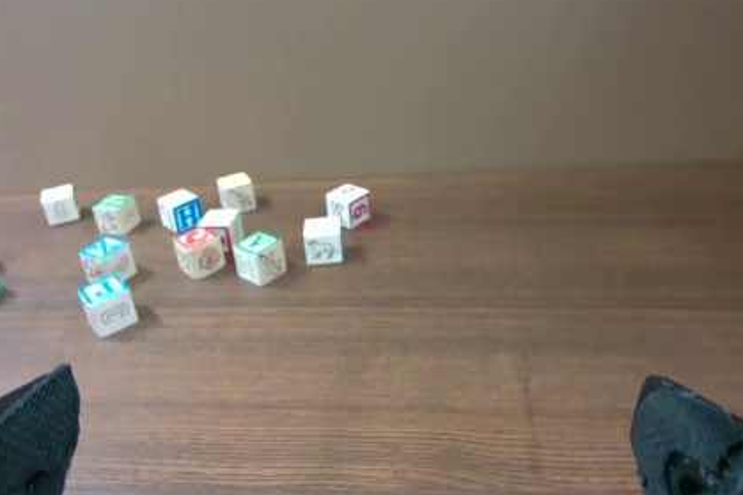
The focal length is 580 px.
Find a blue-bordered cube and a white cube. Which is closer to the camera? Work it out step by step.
Blue-bordered cube: pixel (107, 256), depth ≈ 46.5 cm
White cube: pixel (107, 298), depth ≈ 41.0 cm
Depths: 41.0 < 46.5
Closer: white cube
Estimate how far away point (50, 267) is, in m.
0.514
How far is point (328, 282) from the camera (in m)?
0.454
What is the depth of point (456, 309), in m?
0.410
